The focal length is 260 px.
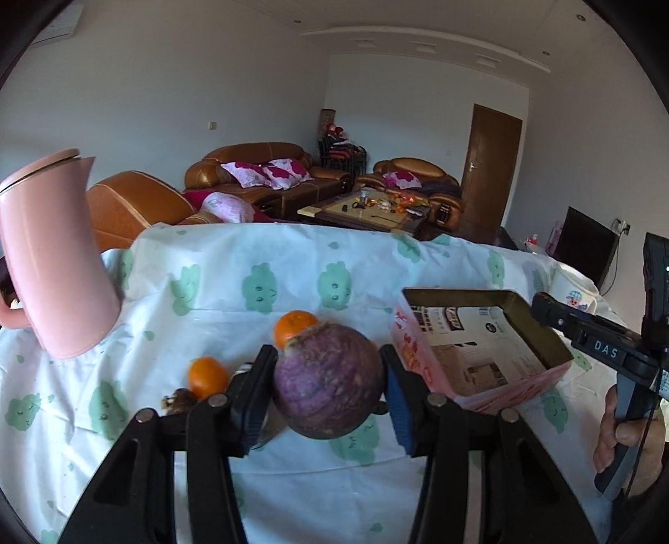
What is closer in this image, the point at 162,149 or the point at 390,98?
the point at 162,149

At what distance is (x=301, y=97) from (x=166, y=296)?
4.26m

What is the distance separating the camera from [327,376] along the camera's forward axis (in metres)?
0.08

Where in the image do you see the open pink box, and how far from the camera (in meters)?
[480, 348], 0.264 meters

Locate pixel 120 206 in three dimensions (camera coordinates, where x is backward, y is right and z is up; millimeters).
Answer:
(-827, -925, 358)

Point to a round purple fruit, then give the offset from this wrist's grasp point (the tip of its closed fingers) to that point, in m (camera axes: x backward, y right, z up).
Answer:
[328, 381], offset (0.048, 0.001, 0.003)

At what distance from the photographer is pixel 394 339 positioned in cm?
27.3

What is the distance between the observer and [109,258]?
0.922ft

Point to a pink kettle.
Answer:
[54,260]

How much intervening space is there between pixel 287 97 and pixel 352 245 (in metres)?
3.87

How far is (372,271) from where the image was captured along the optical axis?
0.33 metres

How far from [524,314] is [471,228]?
13.378 ft

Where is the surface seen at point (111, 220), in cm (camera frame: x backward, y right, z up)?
(-88.7, -105.3, 32.2)

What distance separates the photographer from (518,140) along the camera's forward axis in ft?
9.40

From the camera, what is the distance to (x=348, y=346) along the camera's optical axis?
3.62 inches

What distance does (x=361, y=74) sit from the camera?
3.35 meters

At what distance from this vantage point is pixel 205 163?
212.4 centimetres

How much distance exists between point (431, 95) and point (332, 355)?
475.0cm

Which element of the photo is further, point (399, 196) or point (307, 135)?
point (307, 135)

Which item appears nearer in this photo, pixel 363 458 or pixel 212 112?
pixel 363 458
